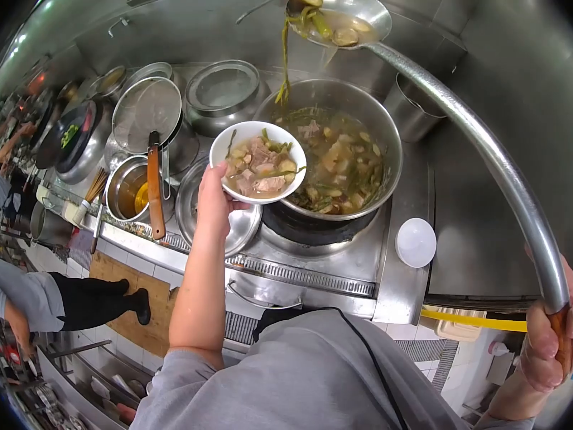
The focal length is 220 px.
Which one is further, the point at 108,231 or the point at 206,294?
the point at 108,231

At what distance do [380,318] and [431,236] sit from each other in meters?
0.357

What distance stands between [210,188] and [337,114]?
0.469 meters

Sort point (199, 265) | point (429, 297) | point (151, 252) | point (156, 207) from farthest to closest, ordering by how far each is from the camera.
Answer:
1. point (151, 252)
2. point (429, 297)
3. point (156, 207)
4. point (199, 265)

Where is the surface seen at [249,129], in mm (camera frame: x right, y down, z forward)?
(-74, -172, 417)

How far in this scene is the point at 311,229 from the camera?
0.688m

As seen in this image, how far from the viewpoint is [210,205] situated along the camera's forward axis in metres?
0.322

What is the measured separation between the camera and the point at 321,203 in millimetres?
532

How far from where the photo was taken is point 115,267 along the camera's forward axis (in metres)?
1.405

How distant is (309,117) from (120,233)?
0.845 meters

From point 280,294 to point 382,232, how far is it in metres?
0.451

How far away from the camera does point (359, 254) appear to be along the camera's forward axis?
2.584 feet

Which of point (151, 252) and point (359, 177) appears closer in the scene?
point (359, 177)

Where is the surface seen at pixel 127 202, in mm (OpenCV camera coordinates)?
(-613, -44, 687)

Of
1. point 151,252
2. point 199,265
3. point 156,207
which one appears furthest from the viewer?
point 151,252

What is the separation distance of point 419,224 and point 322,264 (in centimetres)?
39.9

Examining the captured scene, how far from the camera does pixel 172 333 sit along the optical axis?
31.6cm

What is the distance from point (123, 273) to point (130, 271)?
91 millimetres

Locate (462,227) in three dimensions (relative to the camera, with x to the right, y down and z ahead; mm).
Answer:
(649, 47, 622)

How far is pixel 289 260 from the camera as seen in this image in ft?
2.562

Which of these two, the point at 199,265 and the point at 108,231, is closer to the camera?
the point at 199,265

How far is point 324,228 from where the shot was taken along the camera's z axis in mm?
687

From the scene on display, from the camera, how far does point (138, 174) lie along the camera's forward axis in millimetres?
690
